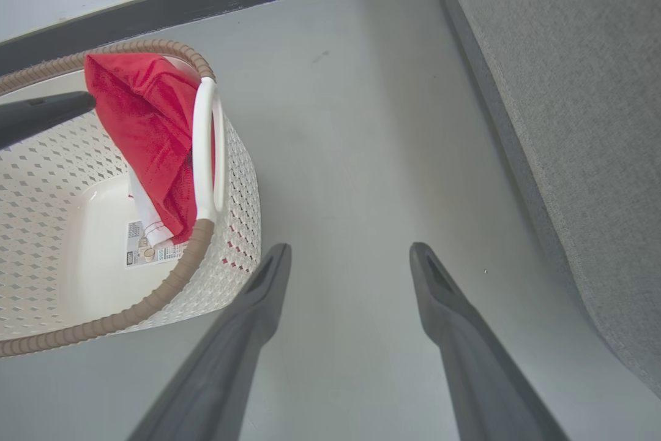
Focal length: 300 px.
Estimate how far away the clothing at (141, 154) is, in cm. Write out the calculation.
Real size ≈ 13.3 cm
Endpoints: (141, 52), (141, 222)
Size in pixels = 222 - 52 = 170 px
Depth = focal length · real size / size in pixels = 300 · 13.3 / 170 = 23.5 cm
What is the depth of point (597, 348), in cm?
28.0
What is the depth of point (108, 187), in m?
0.373
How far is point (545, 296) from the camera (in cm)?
29.9
